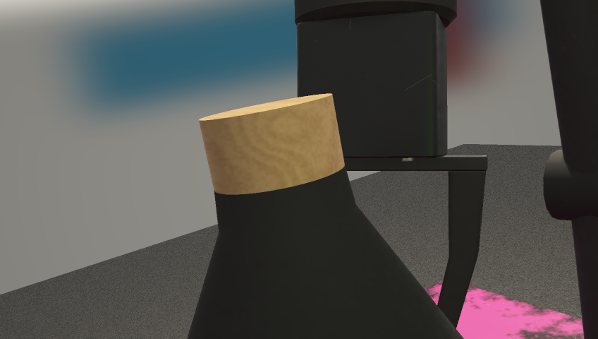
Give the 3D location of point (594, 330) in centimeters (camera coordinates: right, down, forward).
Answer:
(23.3, 12.7, 45.1)

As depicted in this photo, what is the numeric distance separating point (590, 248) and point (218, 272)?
15.59 inches

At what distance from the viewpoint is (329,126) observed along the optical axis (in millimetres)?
120

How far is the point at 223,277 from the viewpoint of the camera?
0.12 metres

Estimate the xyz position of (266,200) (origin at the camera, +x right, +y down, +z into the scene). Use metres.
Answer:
(-0.006, 0.006, 0.115)

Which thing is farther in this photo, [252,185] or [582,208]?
[582,208]

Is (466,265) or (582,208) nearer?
(466,265)

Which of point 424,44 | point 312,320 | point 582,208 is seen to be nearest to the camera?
point 312,320

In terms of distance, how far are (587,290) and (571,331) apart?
0.18 m

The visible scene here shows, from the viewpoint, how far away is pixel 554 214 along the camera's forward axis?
45.0 cm

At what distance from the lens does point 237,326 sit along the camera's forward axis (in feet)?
0.38

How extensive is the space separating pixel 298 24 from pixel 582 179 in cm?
28.6

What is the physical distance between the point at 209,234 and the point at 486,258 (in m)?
2.26

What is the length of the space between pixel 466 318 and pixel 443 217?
3.18 metres

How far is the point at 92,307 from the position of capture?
131.38 inches

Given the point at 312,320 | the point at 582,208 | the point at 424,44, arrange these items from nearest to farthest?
the point at 312,320 → the point at 424,44 → the point at 582,208

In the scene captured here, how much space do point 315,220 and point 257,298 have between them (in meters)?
0.02

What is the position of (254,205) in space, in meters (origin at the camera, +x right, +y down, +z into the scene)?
(-0.009, 0.007, 0.116)

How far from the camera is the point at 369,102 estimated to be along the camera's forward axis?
0.23 m

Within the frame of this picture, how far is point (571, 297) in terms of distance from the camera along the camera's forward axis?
2369mm

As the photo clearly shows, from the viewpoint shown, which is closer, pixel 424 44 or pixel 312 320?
pixel 312 320

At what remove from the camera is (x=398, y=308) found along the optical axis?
0.12 metres

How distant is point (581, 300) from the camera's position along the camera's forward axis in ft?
1.50
